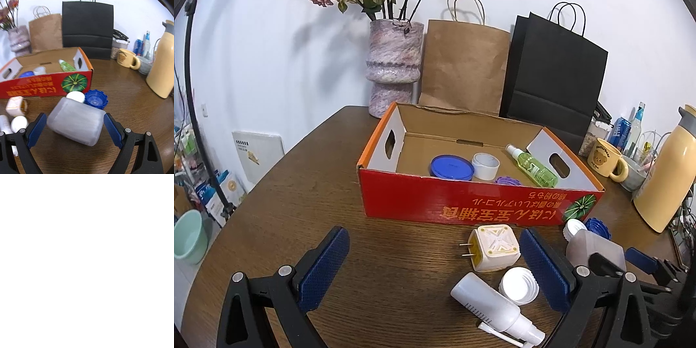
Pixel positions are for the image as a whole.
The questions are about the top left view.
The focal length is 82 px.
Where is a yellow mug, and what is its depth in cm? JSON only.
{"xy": [127, 59], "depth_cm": 31.2}
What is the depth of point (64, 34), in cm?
32.0
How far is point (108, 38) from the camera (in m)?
0.322
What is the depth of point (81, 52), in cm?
27.4
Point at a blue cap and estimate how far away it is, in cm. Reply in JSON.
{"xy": [95, 99], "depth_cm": 17.5}
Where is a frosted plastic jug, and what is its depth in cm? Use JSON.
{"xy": [76, 120], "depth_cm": 11.6}
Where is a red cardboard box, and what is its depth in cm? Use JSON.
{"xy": [39, 87], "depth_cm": 17.7}
